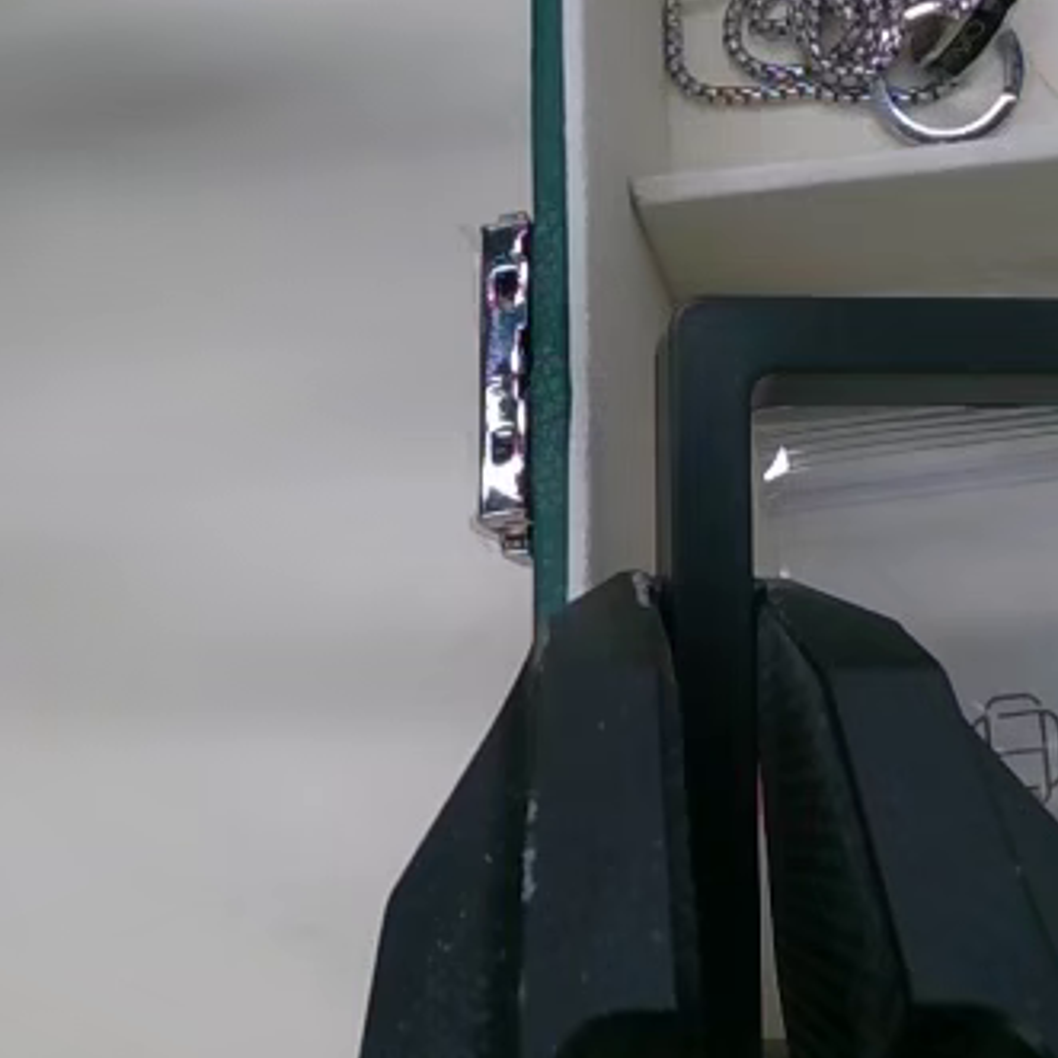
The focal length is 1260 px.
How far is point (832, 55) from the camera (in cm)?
17.7
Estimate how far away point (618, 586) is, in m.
0.099
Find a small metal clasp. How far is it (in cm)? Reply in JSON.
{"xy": [503, 244], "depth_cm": 12.9}
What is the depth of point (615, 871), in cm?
6.4
